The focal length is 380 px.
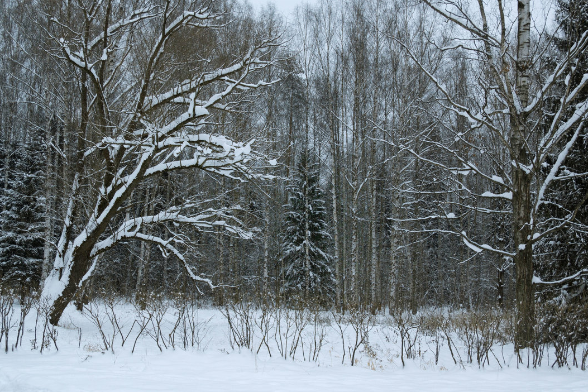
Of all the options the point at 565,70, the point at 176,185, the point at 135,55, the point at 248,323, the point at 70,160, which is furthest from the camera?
the point at 176,185

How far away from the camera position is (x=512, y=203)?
598 centimetres

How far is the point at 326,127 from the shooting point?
17.8m

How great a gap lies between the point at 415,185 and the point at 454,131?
8060 mm

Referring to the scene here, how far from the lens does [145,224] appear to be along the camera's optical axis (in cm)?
834

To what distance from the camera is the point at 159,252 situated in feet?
69.1

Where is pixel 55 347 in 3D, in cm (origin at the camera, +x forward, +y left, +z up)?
(607, 390, -247)

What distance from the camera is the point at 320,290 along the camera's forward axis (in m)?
16.7

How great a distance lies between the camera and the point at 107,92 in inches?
389

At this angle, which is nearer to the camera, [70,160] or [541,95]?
[541,95]

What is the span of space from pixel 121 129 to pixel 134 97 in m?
2.50

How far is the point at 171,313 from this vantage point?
32.9 feet

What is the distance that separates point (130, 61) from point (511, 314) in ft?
36.4

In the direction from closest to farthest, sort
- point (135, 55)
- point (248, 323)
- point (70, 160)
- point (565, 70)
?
point (248, 323) < point (565, 70) < point (135, 55) < point (70, 160)

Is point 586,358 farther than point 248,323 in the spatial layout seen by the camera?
No

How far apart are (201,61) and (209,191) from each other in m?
9.78

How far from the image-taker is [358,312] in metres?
6.78

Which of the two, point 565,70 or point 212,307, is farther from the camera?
point 212,307

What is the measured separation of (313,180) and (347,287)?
5.86 metres

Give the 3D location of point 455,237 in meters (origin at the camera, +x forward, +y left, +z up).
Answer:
(23.94, -10.24, -2.60)

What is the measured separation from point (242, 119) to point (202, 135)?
102 inches

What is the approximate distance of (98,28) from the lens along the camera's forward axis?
9465mm

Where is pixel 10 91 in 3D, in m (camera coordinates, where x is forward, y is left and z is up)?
(19.34, 14.57, 5.35)
